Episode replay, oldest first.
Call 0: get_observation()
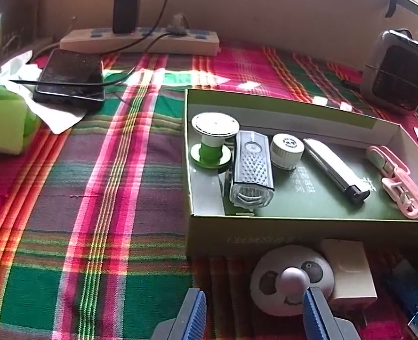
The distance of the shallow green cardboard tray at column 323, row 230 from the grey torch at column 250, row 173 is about 6.0 cm.
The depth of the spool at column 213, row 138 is 20.9 cm.
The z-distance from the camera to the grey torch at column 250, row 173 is 18.6 cm.
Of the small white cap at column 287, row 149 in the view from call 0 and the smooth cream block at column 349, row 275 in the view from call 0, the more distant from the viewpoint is the small white cap.
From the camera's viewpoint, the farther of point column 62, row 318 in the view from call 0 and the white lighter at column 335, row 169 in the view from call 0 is the white lighter at column 335, row 169 in the view from call 0.
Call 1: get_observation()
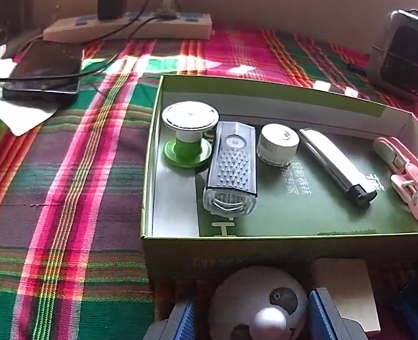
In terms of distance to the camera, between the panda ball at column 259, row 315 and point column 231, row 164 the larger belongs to point column 231, row 164.
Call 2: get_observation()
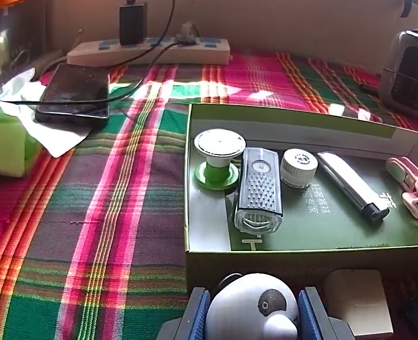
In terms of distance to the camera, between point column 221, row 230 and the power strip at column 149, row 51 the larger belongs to the power strip at column 149, row 51.
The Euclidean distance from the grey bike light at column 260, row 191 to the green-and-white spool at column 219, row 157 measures 3.4 cm.
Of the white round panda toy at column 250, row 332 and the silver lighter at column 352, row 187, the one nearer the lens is the white round panda toy.
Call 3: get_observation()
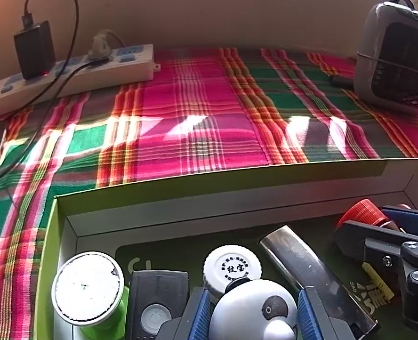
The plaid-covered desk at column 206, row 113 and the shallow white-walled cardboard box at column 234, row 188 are 13.0 cm apart.
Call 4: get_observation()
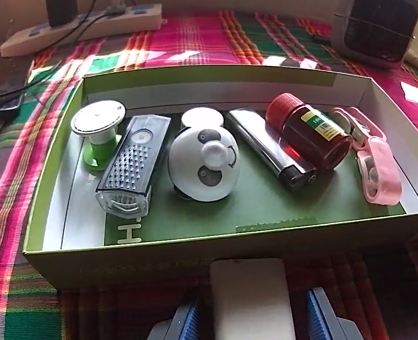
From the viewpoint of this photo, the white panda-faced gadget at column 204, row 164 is 15.6 cm away.
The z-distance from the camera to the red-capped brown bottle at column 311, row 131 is 17.0 cm.
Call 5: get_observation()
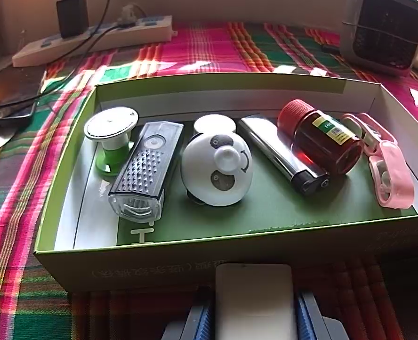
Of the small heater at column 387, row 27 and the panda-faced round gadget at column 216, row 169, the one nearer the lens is the panda-faced round gadget.
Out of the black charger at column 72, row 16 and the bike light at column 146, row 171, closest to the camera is the bike light.
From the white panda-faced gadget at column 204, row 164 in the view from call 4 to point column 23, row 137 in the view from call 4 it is 16.6 cm.
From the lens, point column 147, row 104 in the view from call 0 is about 28.1 cm away.
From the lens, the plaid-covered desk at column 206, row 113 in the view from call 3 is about 27.1 cm away.
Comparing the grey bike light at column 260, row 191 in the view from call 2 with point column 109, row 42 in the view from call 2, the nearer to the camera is the grey bike light at column 260, row 191 in the view from call 2.
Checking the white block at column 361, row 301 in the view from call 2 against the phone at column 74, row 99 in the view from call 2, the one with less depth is the white block.
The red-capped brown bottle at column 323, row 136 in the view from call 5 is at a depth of 16.9 cm.
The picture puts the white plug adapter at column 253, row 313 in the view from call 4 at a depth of 10.2 cm.
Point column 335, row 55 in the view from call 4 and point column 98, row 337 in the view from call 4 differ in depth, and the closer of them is point column 98, row 337 in the view from call 4.
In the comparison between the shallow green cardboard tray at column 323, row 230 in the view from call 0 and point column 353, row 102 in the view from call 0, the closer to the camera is the shallow green cardboard tray at column 323, row 230 in the view from call 0.
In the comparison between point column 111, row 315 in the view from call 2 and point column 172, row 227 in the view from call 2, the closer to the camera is point column 111, row 315 in the view from call 2.
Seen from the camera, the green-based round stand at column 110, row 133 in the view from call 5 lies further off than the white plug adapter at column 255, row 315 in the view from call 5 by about 6.1 cm.
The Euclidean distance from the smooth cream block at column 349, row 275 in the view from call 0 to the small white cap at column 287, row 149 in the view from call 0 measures 11.2 cm.
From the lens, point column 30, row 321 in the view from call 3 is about 12.2 cm away.
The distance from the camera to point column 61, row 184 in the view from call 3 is 19.5 cm.
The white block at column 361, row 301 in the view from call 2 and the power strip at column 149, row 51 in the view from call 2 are 41.3 cm apart.
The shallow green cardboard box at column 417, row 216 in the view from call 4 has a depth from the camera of 11.9 cm.
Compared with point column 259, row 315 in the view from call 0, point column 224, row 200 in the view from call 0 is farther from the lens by 5.8 cm.
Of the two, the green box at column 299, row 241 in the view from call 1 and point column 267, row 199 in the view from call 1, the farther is point column 267, row 199 in the view from call 1.
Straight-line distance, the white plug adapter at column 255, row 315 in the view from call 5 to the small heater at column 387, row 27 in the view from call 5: 39.4 cm.
